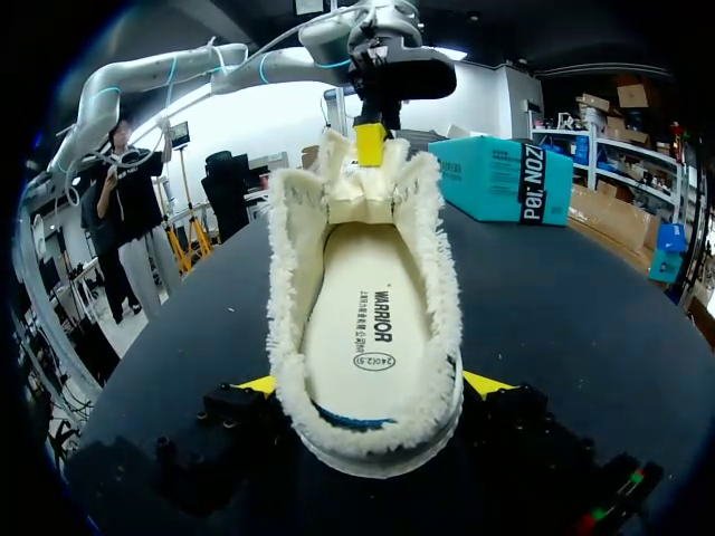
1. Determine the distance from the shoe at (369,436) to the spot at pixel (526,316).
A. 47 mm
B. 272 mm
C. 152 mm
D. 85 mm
C
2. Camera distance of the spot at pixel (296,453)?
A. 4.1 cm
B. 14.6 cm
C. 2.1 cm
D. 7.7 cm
D
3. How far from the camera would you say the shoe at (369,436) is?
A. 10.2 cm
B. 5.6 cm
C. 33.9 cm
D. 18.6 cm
B
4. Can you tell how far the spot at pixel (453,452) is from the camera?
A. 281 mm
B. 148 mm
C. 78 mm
C
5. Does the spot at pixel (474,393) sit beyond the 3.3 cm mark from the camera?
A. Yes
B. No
A
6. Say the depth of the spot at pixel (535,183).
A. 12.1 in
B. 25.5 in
A
